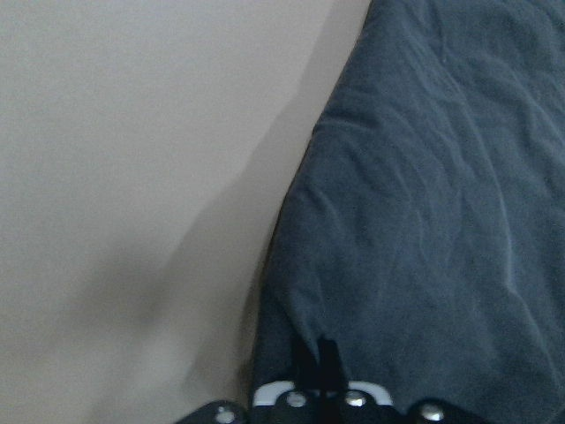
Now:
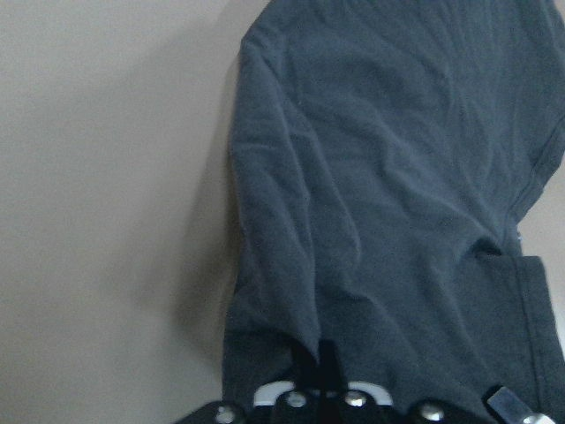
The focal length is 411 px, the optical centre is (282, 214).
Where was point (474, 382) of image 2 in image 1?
out of view
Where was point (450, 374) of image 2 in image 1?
out of view
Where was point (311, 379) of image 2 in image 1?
on the gripper
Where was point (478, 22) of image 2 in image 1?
out of view
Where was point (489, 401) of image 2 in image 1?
out of view
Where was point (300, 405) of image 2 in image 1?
on the gripper
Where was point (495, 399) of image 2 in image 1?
out of view
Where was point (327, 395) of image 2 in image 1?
on the gripper
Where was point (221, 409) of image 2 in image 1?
on the gripper
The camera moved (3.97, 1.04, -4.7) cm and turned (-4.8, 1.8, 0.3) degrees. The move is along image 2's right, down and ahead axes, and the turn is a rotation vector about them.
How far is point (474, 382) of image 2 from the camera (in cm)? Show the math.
In image 1: out of view, so can't triangulate
Estimated depth ≈ 20.5 cm
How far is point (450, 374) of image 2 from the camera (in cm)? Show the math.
In image 1: out of view, so can't triangulate
Estimated depth ≈ 19.8 cm
